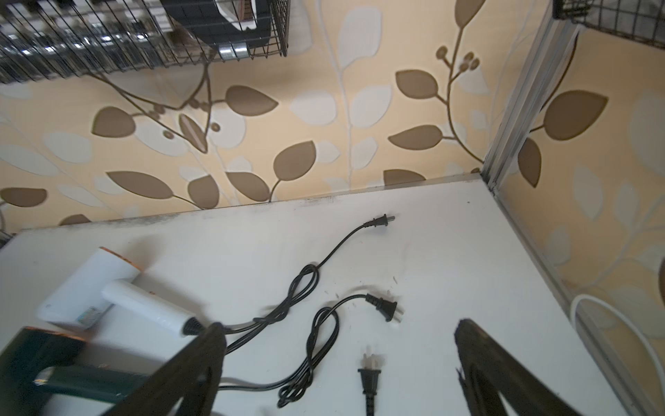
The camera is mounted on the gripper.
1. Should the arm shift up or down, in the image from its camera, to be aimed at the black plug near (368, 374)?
Down
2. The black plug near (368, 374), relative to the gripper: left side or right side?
Right
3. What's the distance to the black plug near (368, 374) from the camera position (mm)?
301 millimeters
